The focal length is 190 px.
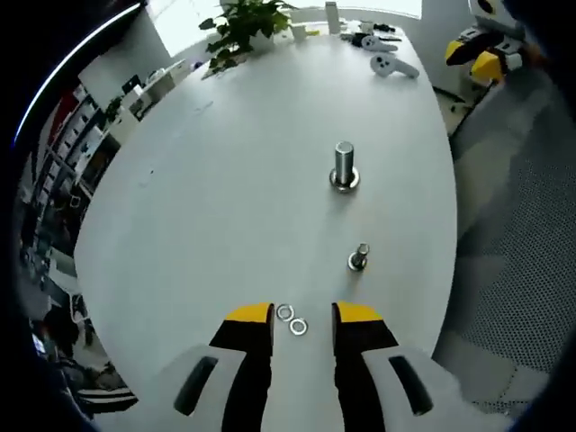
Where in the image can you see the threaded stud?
(358, 258)

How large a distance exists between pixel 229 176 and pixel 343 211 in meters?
0.18

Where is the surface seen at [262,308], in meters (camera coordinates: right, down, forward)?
(-0.021, 0.049, 0.095)

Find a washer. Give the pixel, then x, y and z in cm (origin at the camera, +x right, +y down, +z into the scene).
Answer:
(285,312), at (-1.5, 9.9, 18.5)

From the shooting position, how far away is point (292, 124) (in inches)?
11.90

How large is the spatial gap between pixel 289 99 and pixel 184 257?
35.8 centimetres

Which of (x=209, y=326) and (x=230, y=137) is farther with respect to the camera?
(x=230, y=137)

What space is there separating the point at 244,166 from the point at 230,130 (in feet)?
0.39

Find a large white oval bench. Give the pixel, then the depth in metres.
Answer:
(234, 180), 0.272 metres

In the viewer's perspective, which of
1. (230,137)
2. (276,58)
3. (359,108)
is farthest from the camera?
(276,58)

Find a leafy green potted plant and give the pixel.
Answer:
(241, 25)

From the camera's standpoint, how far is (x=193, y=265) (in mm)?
227

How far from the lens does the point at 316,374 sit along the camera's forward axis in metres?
0.15

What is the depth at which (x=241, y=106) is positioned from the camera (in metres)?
0.37

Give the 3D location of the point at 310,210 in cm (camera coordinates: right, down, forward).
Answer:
(1.2, -1.1, 22.8)

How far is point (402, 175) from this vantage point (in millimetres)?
223

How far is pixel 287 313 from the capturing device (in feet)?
0.60

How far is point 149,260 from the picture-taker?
24.7 cm

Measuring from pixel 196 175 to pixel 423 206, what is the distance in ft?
1.17

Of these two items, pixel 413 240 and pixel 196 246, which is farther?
pixel 196 246

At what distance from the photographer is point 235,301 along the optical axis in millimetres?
199
